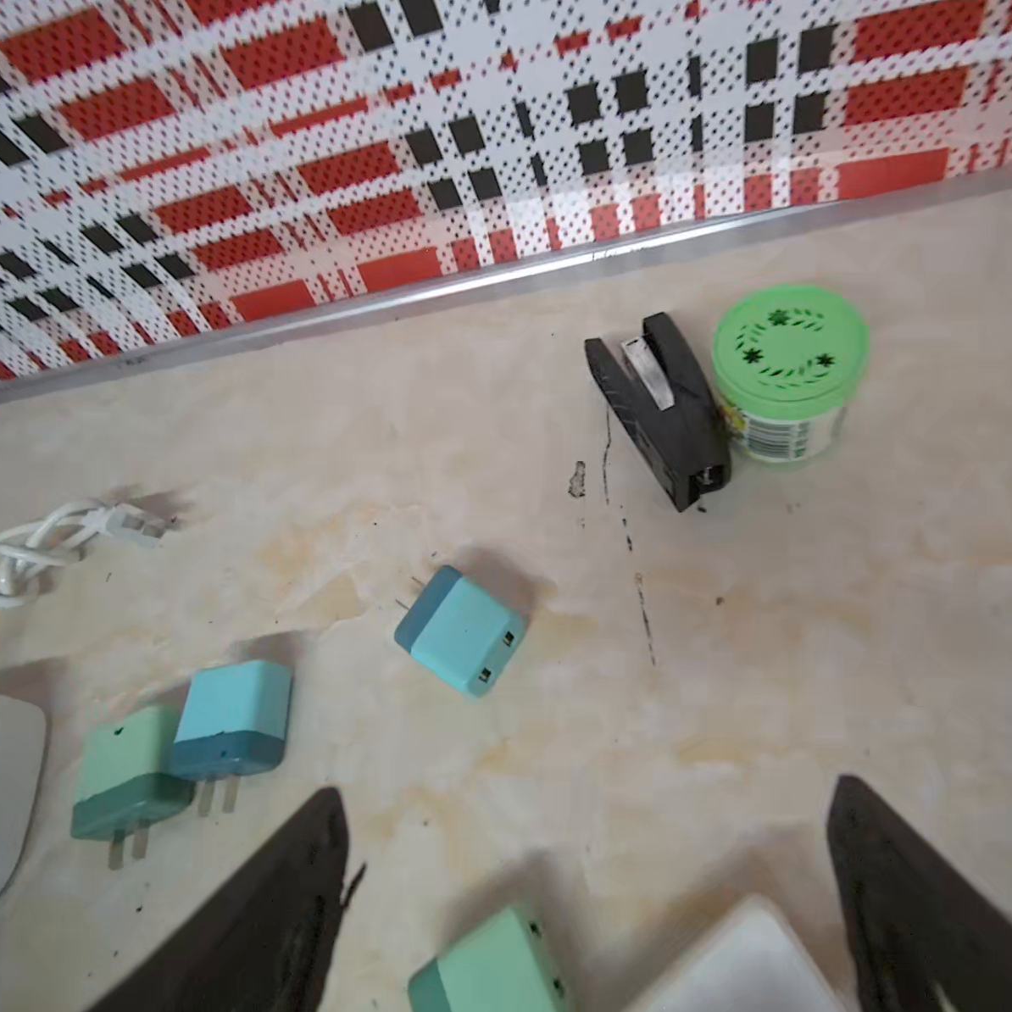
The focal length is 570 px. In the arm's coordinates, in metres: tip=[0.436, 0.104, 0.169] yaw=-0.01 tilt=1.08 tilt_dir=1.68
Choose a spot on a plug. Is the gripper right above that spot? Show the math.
Plug: at (495, 976)
Where the gripper would land: (665, 870)
Offset right in the image ≈ -0.058 m
Offset up in the image ≈ -0.030 m
Image right, in the arm's axes = (cos(yaw), sin(yaw)) = (cos(-0.01), sin(-0.01)) = (1.000, -0.010)
Image up, in the arm's axes = (-sin(yaw), cos(yaw)) = (0.010, 1.000)
Move = offset right × image right + offset up × image up = -0.058 × (1.000, -0.010) + (-0.030) × (0.010, 1.000) = (-0.058, -0.029) m
Target = tip + move = (0.436, 0.104) + (-0.058, -0.029) = (0.378, 0.075) m
Distance to move = √((-0.058)² + (-0.029)²) = 0.065 m
Lined up (within 0.02 m)? 0.065 ≥ 0.02, so no
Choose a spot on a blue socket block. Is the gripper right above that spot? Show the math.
Blue socket block: at (461, 633)
Where the gripper would land: (665, 870)
Offset right in the image ≈ -0.080 m
Offset up in the image ≈ 0.085 m
Image right, in the arm's axes = (cos(yaw), sin(yaw)) = (cos(-0.01), sin(-0.01)) = (1.000, -0.010)
Image up, in the arm's axes = (-sin(yaw), cos(yaw)) = (0.010, 1.000)
Move = offset right × image right + offset up × image up = -0.080 × (1.000, -0.010) + 0.085 × (0.010, 1.000) = (-0.079, 0.086) m
Target = tip + move = (0.436, 0.104) + (-0.079, 0.086) = (0.357, 0.190) m
Distance to move = √((-0.079)² + 0.086²) = 0.117 m
Lined up (within 0.02 m)? 0.117 ≥ 0.02, so no
